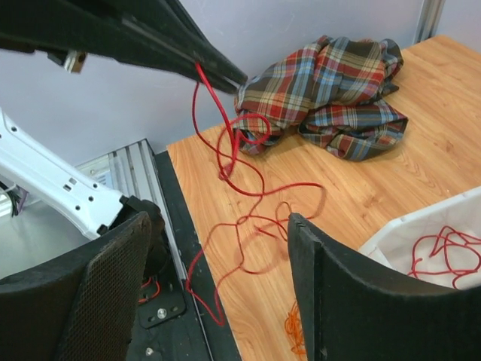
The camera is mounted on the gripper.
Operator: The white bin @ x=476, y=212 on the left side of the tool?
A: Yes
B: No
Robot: B
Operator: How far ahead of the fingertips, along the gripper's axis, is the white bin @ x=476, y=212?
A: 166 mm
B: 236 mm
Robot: A
